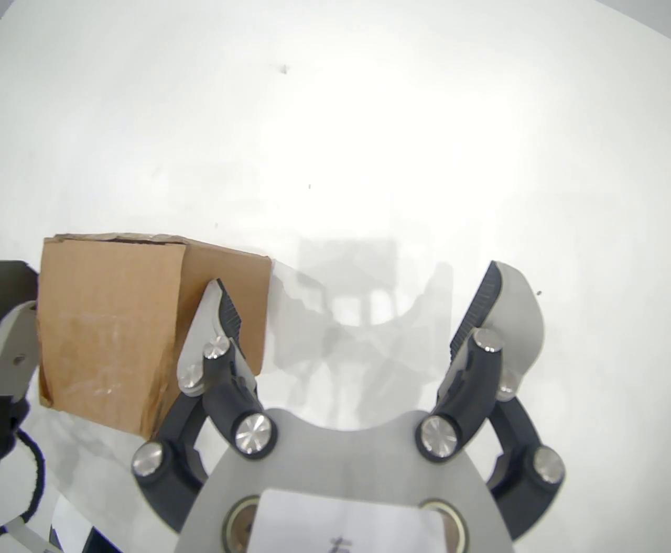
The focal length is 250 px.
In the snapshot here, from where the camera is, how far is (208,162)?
0.649ft

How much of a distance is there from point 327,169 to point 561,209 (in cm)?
16.0

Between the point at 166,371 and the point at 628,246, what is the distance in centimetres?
26.7

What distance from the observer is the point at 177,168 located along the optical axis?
20.0 centimetres

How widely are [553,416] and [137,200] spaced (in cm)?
34.1

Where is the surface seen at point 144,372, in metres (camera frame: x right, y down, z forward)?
(-0.079, 0.043, 0.094)

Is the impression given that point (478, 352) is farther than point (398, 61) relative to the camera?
No

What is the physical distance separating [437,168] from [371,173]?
0.148ft

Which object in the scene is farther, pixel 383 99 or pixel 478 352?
pixel 383 99

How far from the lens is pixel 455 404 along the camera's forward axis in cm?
6.5

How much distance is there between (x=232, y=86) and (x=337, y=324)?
21.4 centimetres

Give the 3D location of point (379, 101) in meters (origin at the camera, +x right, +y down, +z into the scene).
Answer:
(0.026, -0.122, 0.188)

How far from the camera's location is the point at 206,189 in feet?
0.639

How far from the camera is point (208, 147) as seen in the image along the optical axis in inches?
7.85

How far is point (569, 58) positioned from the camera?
175 millimetres

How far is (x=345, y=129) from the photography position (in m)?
0.188

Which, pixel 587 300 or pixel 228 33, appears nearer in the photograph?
pixel 587 300

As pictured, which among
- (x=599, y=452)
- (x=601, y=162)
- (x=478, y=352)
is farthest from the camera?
(x=601, y=162)

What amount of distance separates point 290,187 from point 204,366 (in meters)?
0.142

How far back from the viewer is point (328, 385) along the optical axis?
0.167 m

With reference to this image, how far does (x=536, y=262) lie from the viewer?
0.162 metres

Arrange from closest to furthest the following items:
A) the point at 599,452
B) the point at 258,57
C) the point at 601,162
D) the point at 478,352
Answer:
the point at 478,352 → the point at 599,452 → the point at 601,162 → the point at 258,57

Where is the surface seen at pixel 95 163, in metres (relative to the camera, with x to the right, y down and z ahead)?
(-0.229, -0.092, 0.212)
